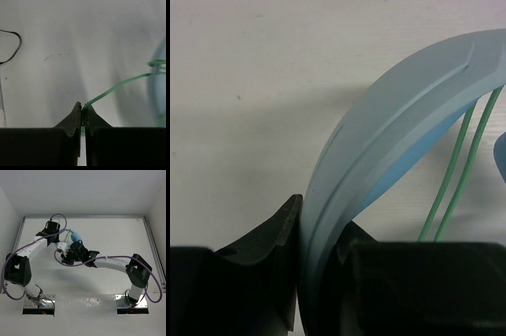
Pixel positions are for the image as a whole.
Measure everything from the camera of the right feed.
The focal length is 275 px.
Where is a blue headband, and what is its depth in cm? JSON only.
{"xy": [400, 119], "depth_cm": 7.5}
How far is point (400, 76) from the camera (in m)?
0.085
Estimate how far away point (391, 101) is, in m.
0.080
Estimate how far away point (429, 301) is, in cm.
3.0
